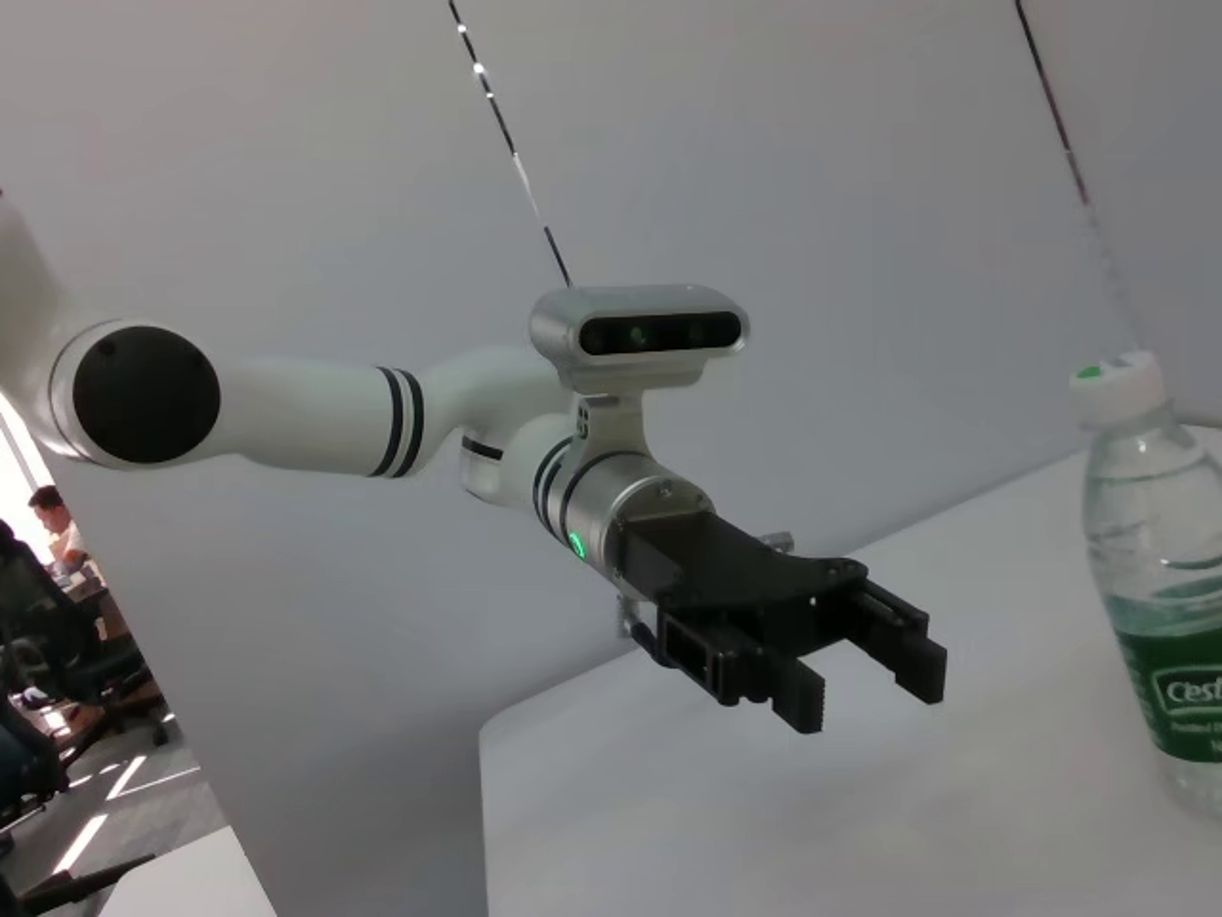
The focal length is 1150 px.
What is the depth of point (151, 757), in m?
3.833
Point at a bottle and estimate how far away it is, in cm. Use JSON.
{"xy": [1158, 575], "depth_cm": 42.1}
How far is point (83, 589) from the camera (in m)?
4.202
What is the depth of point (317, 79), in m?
0.830
